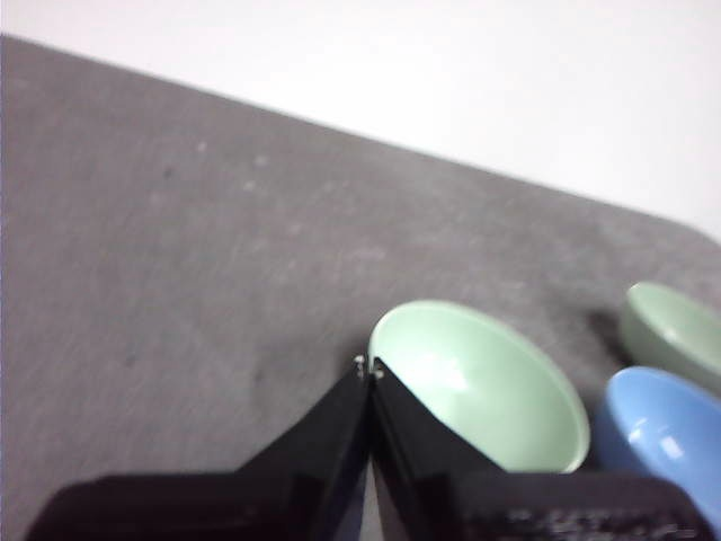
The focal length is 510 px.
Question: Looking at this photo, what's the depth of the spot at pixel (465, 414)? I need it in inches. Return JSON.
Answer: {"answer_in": 13.5}

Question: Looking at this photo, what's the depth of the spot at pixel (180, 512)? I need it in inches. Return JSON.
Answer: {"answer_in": 2.1}

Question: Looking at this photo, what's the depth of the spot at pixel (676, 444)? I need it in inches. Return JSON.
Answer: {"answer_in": 15.3}

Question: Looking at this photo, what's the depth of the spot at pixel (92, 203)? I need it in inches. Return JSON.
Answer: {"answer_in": 16.2}

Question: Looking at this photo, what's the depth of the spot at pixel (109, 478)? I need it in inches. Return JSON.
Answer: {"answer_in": 2.3}

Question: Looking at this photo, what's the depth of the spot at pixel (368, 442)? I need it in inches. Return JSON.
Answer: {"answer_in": 4.5}

